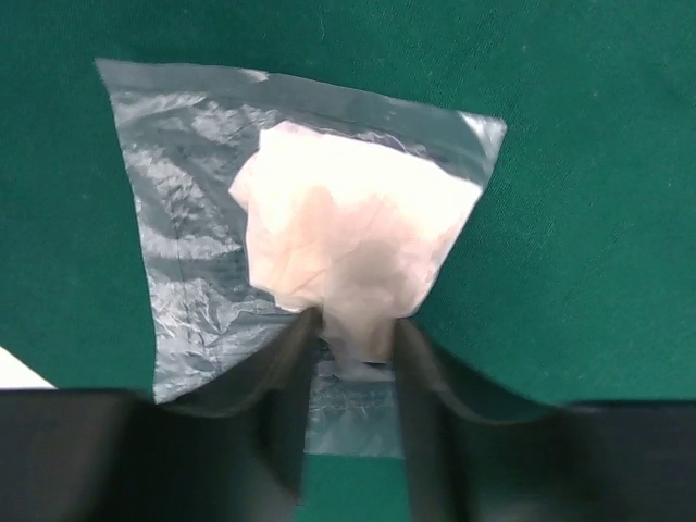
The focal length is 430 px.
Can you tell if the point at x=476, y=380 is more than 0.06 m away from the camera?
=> Yes.
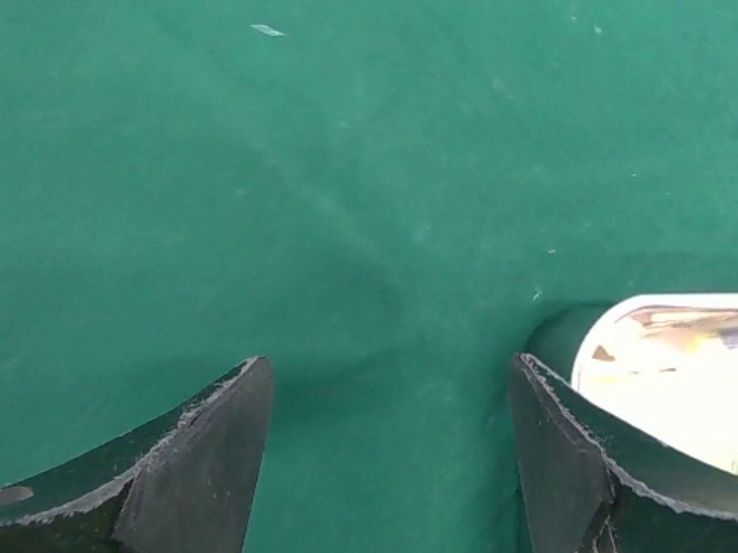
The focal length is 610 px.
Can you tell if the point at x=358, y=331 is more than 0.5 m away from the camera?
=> No.
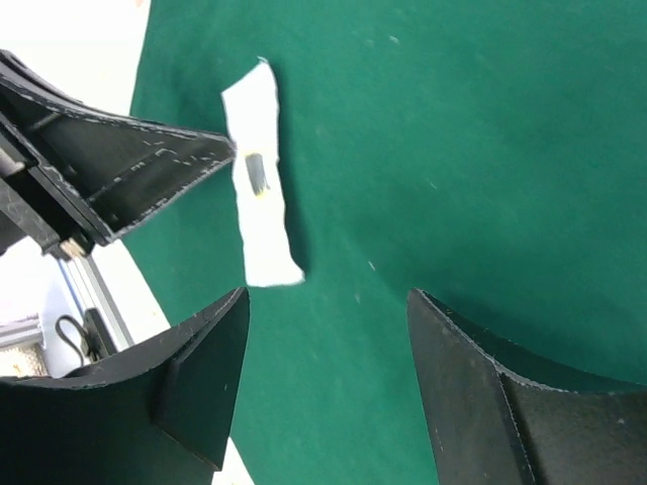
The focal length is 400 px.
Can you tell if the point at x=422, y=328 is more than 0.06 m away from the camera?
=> Yes.
